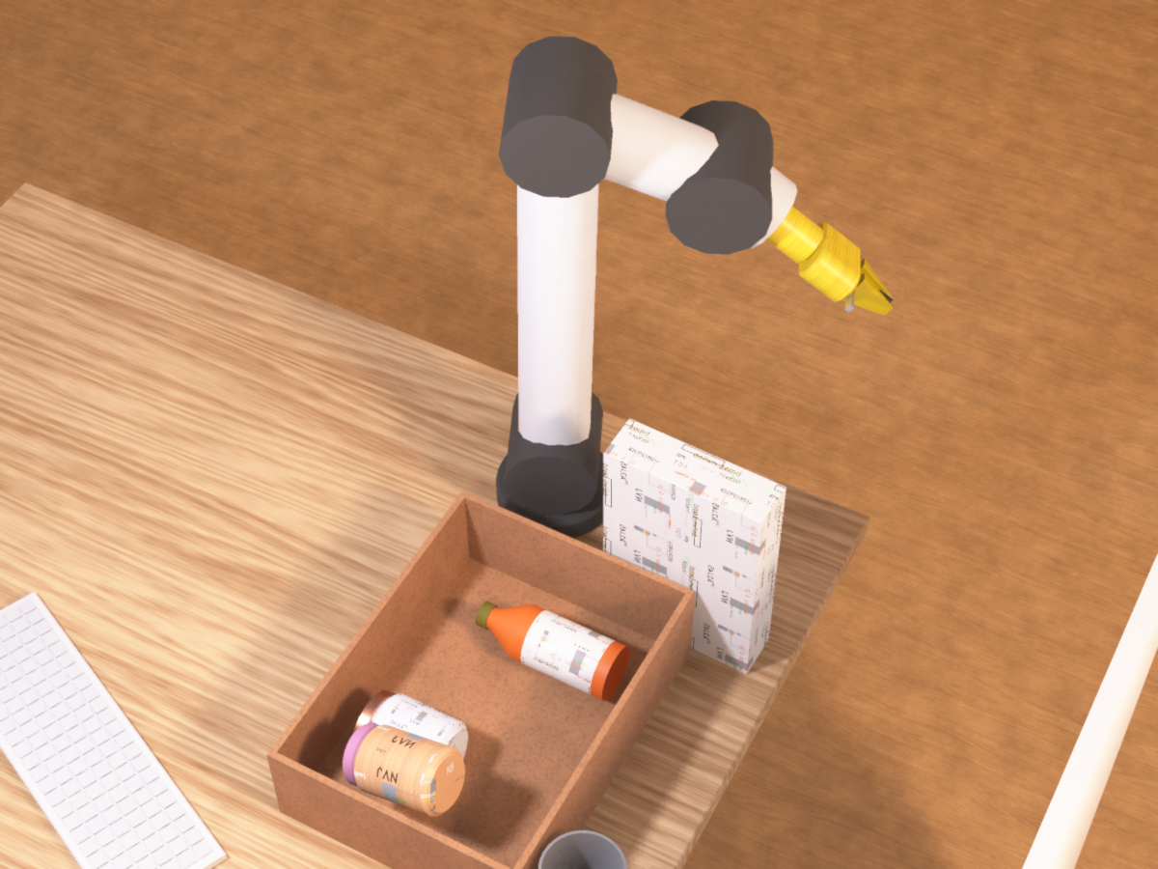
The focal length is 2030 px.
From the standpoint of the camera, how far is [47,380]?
8.604 feet

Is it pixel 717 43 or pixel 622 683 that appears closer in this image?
pixel 622 683

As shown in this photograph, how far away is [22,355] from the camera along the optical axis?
265.1 centimetres

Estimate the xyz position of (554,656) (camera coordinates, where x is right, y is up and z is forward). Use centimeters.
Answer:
(-2.8, -24.8, 227.5)

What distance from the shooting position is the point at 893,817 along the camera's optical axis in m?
3.277

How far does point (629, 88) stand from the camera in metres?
4.429

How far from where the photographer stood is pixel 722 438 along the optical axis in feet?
12.431

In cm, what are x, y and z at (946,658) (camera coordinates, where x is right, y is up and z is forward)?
(62.7, -38.2, 347.3)

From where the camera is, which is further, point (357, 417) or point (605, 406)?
point (605, 406)

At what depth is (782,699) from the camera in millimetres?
3422

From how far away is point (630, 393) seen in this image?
3.863 meters

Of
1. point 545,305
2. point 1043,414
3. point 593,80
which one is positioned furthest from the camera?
point 1043,414

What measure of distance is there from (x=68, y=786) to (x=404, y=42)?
2.637 m

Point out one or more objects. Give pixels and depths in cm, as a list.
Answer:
- jar (404, 768): 207.9 cm
- box (697, 535): 218.6 cm

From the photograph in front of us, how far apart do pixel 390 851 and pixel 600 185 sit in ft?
7.584

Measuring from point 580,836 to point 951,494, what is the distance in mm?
1785

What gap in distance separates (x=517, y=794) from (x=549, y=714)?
107 millimetres

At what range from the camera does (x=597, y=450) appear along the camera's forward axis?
7.895ft
